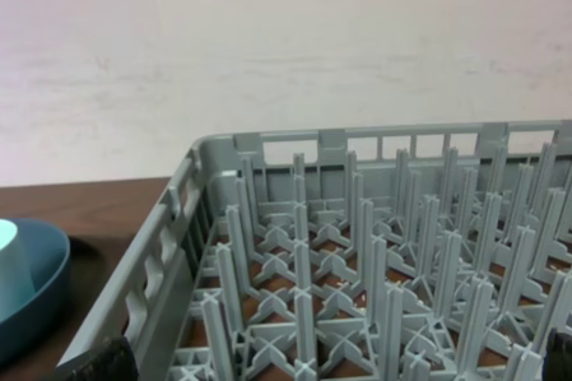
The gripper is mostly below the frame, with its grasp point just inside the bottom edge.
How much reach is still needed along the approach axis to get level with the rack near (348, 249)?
0.286 metres

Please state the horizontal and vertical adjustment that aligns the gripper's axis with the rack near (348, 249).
Right: 0.015 metres; down: 0.122 metres

